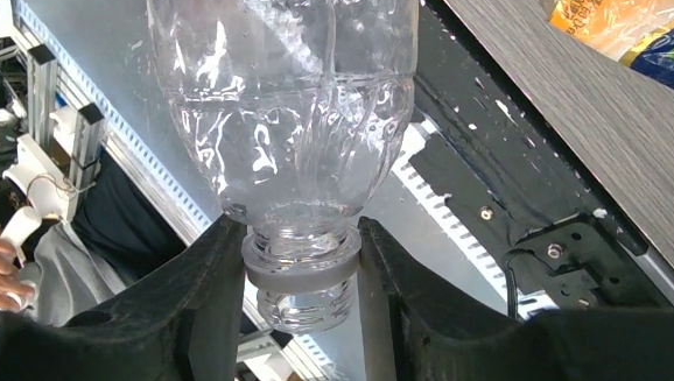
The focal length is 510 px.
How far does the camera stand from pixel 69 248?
3.134 ft

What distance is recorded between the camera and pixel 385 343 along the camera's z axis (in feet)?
0.297

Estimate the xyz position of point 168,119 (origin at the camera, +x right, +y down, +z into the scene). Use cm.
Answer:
(-21.0, -8.9, 61.4)

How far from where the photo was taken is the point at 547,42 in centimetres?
30.3

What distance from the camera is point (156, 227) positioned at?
3.044ft

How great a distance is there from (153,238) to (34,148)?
0.881ft

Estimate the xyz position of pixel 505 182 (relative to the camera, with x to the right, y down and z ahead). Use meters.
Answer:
(0.123, -0.006, 0.375)

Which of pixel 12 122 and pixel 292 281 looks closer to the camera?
pixel 292 281

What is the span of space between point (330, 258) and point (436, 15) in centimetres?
25.7

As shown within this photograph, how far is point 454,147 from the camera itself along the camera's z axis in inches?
15.13

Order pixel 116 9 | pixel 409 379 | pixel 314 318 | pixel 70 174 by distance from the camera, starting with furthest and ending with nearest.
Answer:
pixel 70 174, pixel 116 9, pixel 314 318, pixel 409 379

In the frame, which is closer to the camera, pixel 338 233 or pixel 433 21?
pixel 338 233

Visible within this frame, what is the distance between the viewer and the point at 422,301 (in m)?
0.081

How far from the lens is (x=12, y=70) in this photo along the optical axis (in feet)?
7.550

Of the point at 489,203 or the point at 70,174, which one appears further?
the point at 70,174

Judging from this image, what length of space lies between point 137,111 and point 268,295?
0.589 metres

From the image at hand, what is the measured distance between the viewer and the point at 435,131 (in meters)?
0.385

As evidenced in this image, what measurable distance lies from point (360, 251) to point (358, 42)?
0.052m

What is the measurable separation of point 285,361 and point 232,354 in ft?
2.519

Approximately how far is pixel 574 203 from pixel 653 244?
0.053 metres

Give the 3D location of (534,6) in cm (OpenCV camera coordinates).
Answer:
(11.6, -10.8, 29.5)

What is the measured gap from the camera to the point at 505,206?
38.8cm

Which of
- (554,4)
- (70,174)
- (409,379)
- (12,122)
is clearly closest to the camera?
(409,379)
